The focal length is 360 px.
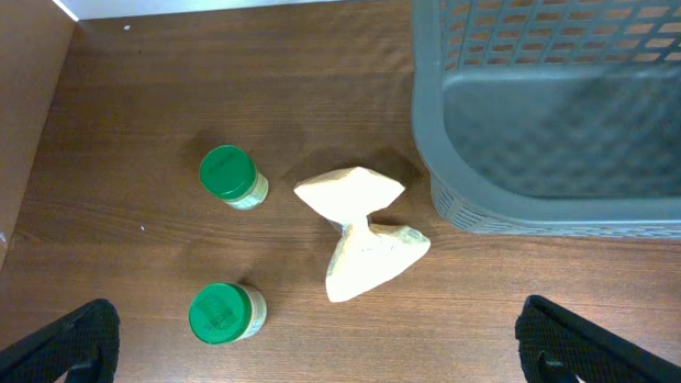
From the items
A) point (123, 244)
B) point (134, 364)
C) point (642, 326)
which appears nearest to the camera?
point (642, 326)

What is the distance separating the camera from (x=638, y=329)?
411 mm

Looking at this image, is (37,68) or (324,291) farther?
(37,68)

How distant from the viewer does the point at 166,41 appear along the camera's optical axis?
2.067ft

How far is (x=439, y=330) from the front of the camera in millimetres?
437

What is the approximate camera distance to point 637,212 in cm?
20.3

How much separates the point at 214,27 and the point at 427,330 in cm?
59.5

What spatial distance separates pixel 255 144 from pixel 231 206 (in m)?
0.107

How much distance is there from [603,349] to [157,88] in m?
0.675

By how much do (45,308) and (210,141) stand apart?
1.107 feet

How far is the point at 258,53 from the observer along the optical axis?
0.597 metres

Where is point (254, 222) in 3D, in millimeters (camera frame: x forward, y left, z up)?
(508, 123, -44)

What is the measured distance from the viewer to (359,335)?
446mm

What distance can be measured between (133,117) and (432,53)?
0.543m

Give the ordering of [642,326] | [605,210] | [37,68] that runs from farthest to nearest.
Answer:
[37,68], [642,326], [605,210]

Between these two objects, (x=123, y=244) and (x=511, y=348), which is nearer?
(x=511, y=348)

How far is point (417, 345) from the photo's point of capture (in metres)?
0.435

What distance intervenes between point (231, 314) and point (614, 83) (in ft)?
1.860

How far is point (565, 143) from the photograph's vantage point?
457 mm

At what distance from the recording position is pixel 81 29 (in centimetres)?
66.5

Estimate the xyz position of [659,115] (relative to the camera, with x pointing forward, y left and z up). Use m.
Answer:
(0.452, -0.409, 0.097)

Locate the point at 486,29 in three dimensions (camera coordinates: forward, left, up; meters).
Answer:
(0.430, -0.176, 0.197)

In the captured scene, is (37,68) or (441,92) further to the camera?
(37,68)
